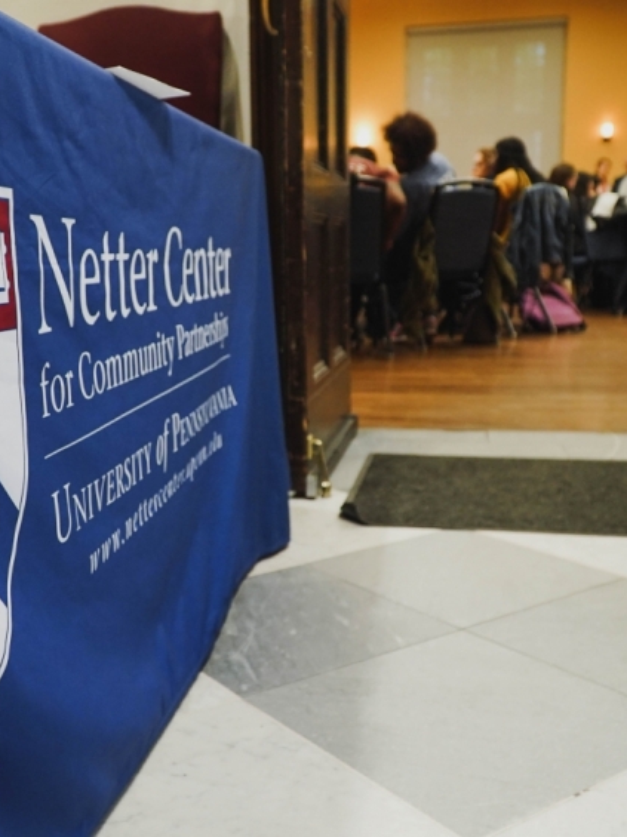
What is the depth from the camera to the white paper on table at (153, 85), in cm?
113.4
